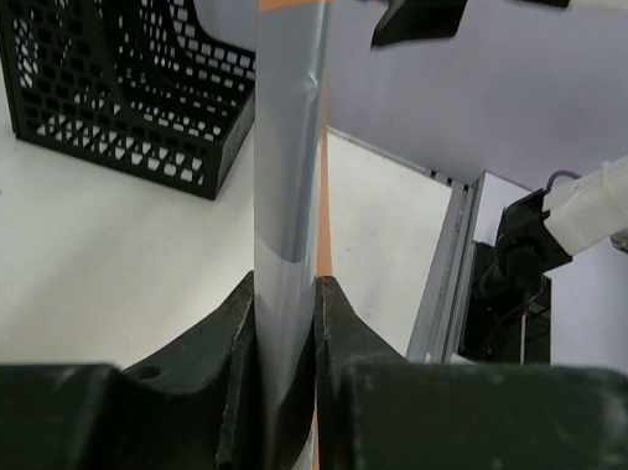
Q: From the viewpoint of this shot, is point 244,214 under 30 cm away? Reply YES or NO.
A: NO
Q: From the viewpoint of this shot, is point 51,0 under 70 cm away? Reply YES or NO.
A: YES
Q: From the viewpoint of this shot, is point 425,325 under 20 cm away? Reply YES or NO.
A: NO
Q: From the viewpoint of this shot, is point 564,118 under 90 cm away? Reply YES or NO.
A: YES
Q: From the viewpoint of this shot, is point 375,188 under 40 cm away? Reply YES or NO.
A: NO
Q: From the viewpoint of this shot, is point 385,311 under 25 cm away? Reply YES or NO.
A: NO
